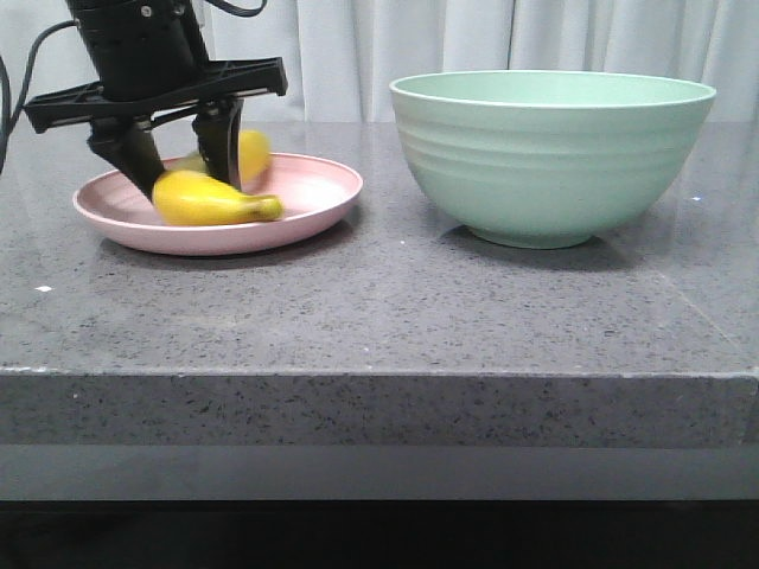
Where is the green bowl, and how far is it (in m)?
(516, 159), 0.307 m
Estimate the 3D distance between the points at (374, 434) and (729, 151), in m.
0.813
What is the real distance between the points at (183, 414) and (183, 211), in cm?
13.5
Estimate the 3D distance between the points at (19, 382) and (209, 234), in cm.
12.1
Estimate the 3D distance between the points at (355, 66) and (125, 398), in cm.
66.5
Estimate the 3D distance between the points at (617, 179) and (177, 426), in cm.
25.4
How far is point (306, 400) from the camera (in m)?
0.255
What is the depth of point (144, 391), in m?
0.255
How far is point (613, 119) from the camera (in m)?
0.291
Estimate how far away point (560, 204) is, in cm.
31.9
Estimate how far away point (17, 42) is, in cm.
79.4
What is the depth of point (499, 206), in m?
0.331
